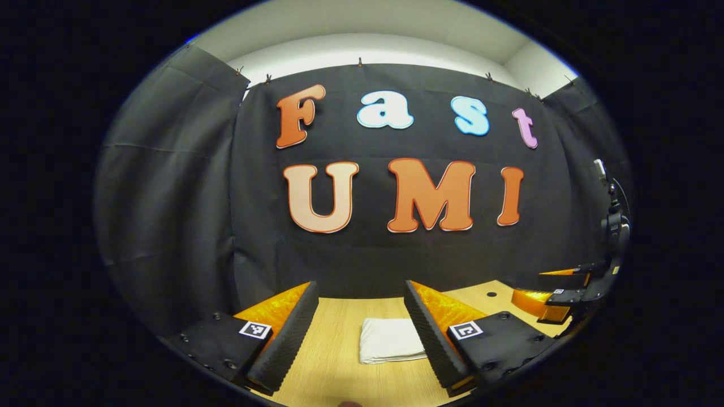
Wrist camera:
I want the one farther from the camera, point column 232, row 195 or point column 250, row 312.
Answer: I'd go with point column 232, row 195.
